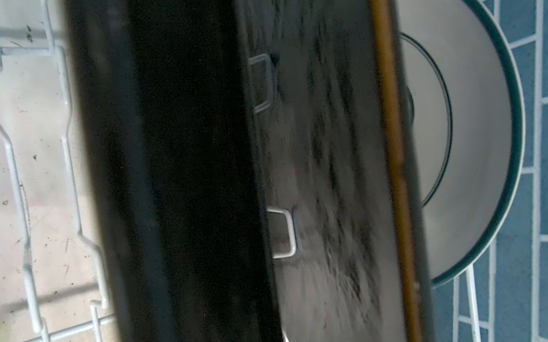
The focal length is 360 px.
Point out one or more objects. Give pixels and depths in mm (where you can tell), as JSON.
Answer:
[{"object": "round white plate", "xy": [465, 118], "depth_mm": 187}, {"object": "black plate", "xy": [325, 173]}]

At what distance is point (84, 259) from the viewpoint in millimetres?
223

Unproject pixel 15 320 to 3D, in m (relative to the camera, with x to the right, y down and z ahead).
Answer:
(-0.151, 0.082, 0.201)

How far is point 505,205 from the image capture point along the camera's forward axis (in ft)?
0.54

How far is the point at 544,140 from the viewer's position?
0.37m

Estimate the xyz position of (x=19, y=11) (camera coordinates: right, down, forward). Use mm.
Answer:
(-150, -87, 218)

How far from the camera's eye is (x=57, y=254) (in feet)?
0.71

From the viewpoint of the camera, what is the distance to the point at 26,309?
20.4cm

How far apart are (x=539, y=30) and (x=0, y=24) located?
46.1cm

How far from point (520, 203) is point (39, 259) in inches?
16.79

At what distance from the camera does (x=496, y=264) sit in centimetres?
39.0

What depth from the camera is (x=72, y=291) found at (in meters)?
0.22

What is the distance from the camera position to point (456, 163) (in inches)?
7.62
